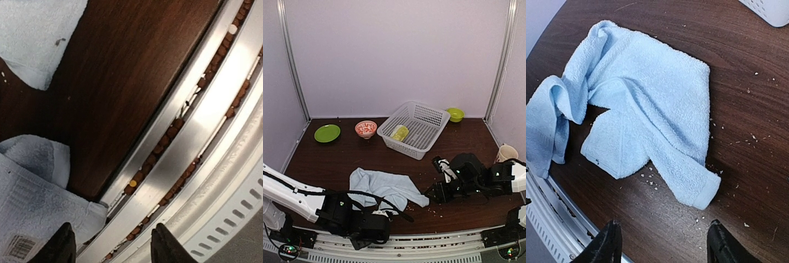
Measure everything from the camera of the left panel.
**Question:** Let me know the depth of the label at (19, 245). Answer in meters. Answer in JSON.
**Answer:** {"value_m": 0.105}

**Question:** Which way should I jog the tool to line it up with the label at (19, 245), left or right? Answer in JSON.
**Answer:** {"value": "left"}

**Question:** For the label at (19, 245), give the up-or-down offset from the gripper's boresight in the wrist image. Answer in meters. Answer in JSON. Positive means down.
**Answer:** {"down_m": 0.028}

